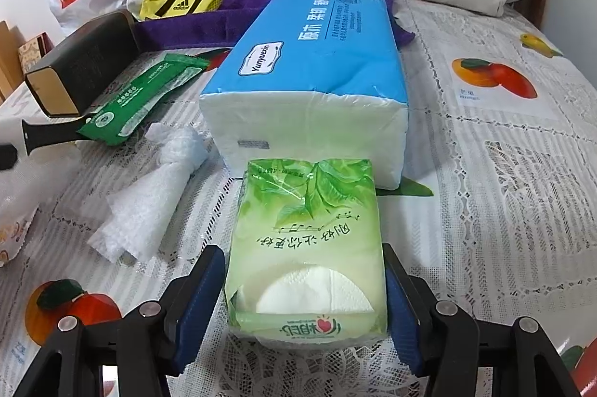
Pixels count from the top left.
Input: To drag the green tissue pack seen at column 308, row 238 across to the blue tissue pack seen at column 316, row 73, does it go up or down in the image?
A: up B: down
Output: A
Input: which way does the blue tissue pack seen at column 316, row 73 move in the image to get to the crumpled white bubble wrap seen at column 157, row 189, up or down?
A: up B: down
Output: B
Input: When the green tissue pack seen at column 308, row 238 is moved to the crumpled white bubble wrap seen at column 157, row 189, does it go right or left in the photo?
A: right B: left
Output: B
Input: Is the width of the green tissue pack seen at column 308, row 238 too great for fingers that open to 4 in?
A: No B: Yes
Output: A
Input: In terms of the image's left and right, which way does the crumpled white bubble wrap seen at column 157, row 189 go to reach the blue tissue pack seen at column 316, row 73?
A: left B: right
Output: B
